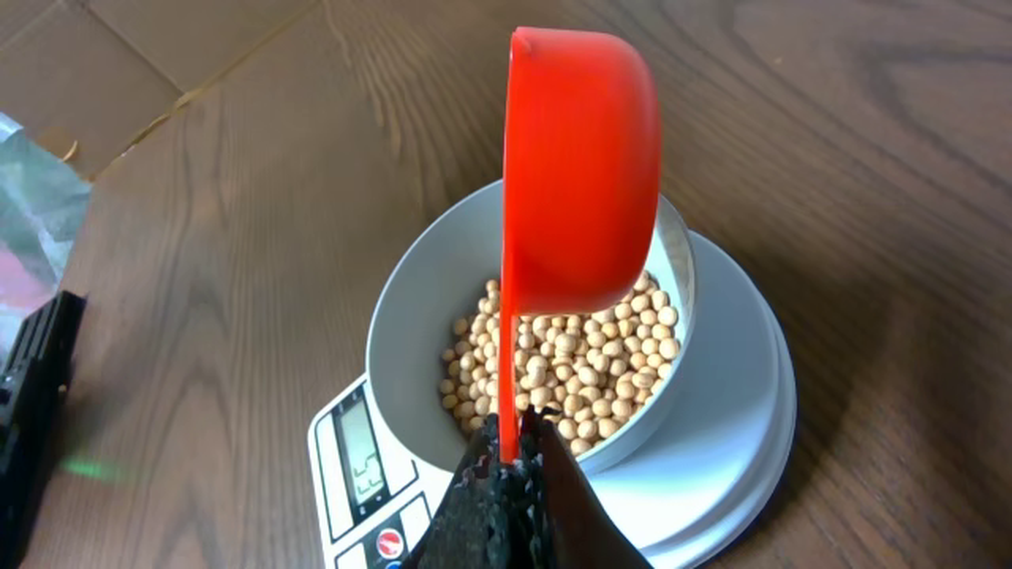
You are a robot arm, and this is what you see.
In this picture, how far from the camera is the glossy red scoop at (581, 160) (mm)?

I'd estimate 94 millimeters.

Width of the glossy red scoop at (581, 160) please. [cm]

Looks like 3 centimeters.

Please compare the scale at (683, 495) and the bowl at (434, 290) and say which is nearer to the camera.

the scale

